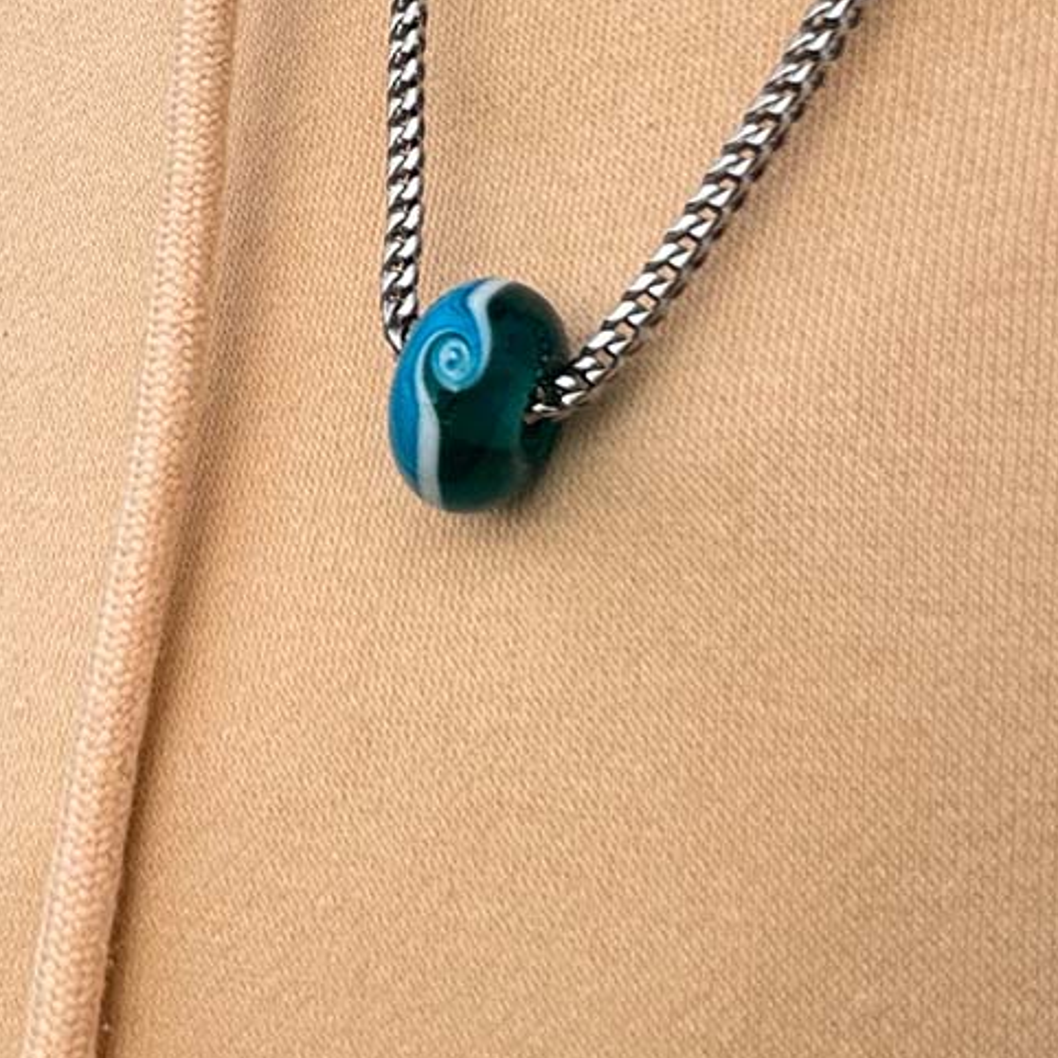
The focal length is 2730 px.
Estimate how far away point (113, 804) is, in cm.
17.8
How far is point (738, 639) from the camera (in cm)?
16.9
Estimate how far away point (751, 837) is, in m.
0.167
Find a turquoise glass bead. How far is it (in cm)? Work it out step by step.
Pixel: (475, 396)
Edge pixels: (451, 512), (503, 277)
Apparent size = sqrt((503 - 451)^2 + (512 - 277)^2) = 241 px
Physical size: about 1.5 cm
Depth = focal length * physical size / apparent size = 2730 * 1.5 / 241 = 17.0 cm
